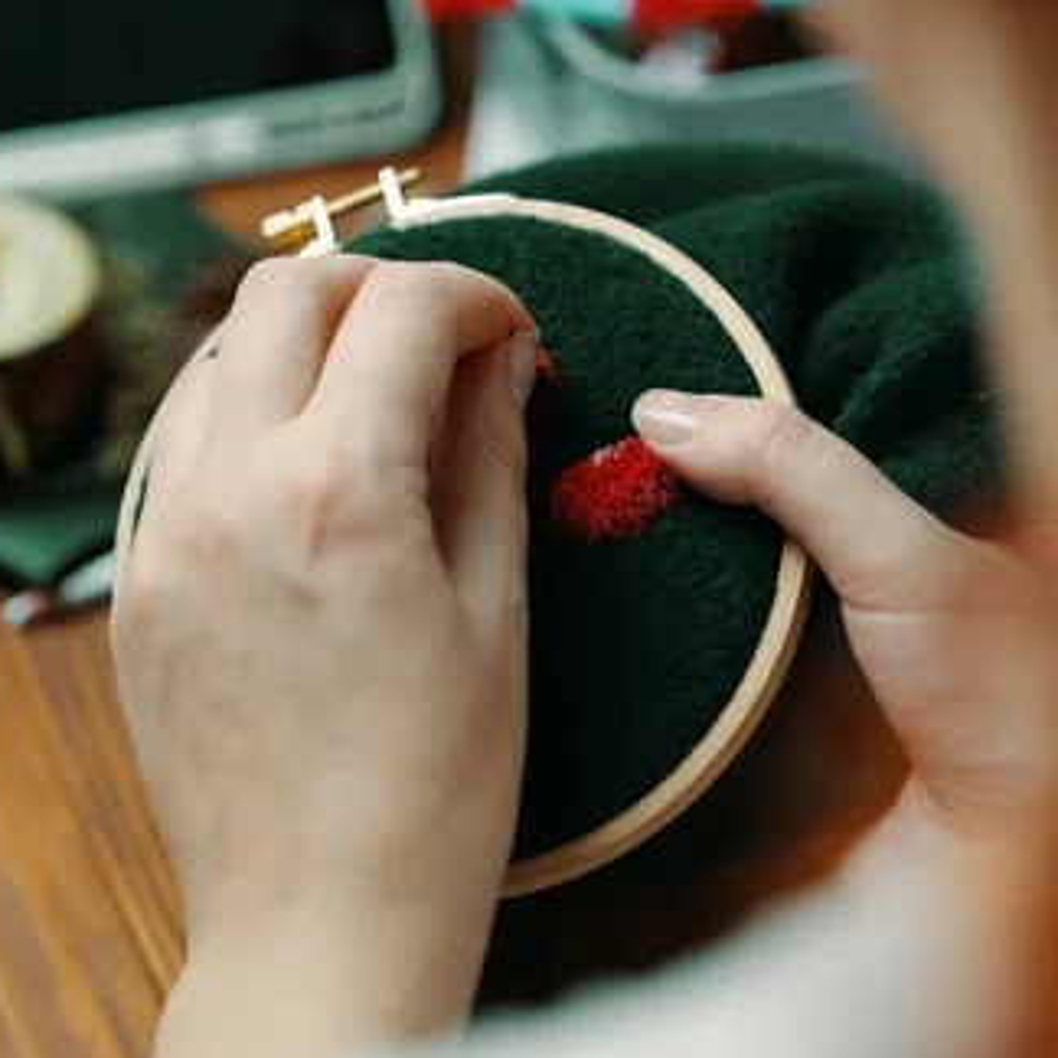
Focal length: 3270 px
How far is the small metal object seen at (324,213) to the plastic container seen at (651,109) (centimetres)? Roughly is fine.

~26 cm

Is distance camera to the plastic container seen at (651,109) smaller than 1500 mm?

yes

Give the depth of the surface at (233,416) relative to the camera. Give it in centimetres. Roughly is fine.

~81 cm

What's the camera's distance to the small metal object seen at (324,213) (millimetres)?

~897 mm

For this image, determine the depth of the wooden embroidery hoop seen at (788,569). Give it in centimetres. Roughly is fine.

~81 cm

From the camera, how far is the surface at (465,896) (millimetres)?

~758 mm

